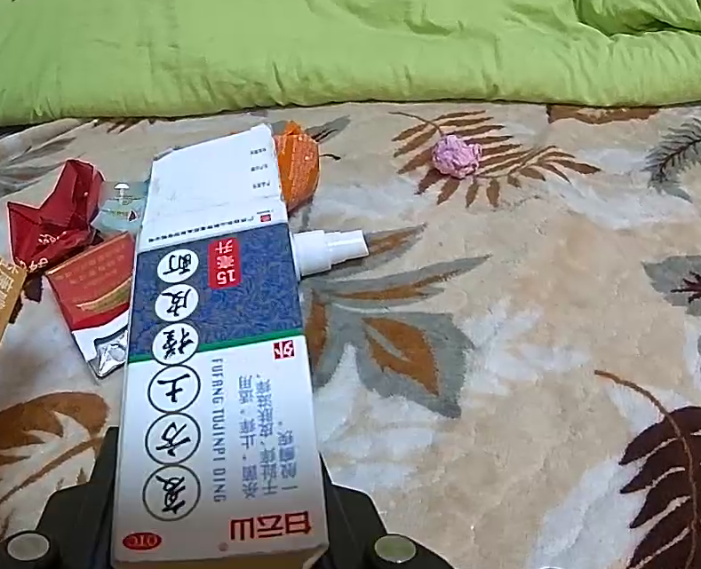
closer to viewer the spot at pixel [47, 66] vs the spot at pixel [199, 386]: The spot at pixel [199, 386]
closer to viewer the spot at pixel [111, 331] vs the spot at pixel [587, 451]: The spot at pixel [587, 451]
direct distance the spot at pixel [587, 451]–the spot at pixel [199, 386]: 167 millimetres
